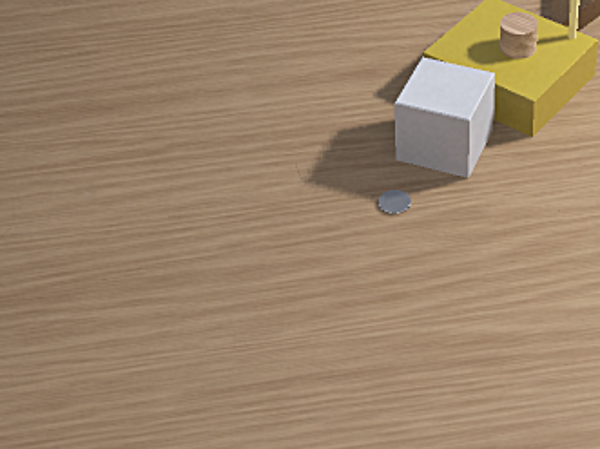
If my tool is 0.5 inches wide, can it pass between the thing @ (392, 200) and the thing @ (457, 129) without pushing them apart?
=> yes
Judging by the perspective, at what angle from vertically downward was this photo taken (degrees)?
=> roughly 45°
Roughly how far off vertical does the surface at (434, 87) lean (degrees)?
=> roughly 90°
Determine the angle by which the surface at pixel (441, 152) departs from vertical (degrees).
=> roughly 0°
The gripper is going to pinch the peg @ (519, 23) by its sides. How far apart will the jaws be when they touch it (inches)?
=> roughly 1.0 inches
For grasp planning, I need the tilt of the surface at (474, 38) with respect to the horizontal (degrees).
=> roughly 0°
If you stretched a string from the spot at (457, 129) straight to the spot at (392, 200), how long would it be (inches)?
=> roughly 2.4 inches
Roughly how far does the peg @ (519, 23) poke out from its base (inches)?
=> roughly 0.8 inches
